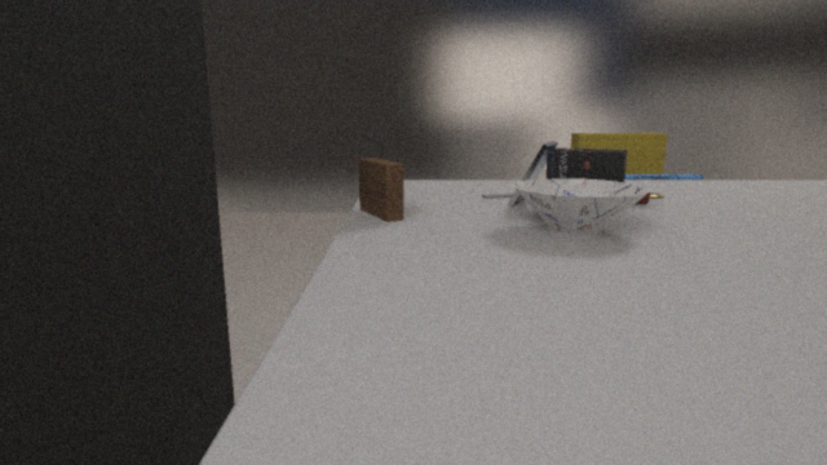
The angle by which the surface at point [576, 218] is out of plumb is 44 degrees.
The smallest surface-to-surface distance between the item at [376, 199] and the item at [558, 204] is 11.4 centimeters.
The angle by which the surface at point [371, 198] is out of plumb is 0 degrees.
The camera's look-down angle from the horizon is 13 degrees.
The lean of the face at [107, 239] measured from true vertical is 0 degrees.
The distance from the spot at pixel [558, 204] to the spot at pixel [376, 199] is 20.1 centimeters.
